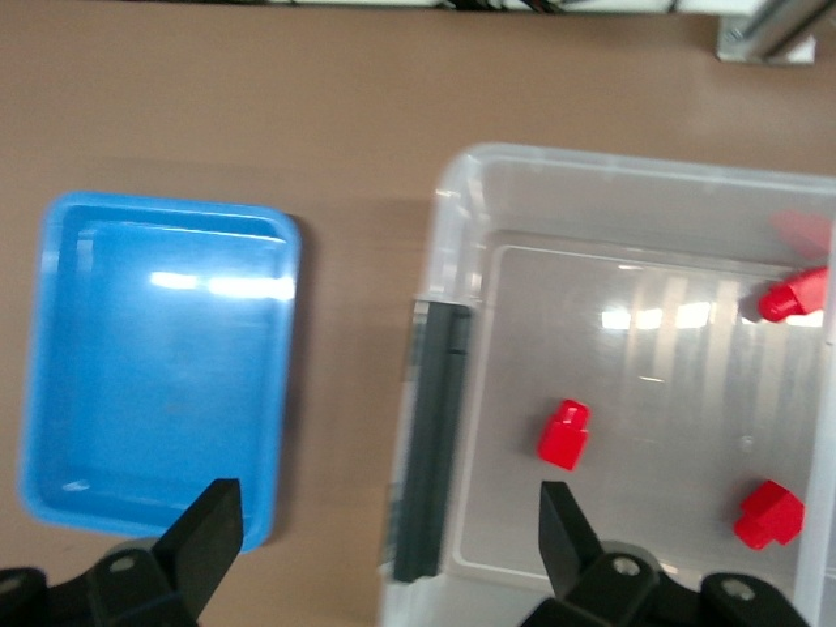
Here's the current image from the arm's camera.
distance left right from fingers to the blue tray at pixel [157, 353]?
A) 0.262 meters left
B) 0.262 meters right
A)
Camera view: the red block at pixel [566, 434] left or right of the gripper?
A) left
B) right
B)
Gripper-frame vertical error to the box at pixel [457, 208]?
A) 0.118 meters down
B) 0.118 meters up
B)
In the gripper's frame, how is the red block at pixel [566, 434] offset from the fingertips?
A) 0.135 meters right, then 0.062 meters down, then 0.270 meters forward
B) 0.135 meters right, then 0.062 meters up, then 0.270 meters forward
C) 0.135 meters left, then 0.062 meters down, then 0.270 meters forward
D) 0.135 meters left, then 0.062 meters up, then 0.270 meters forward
A)
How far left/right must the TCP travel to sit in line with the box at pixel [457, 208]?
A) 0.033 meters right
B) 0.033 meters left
A)
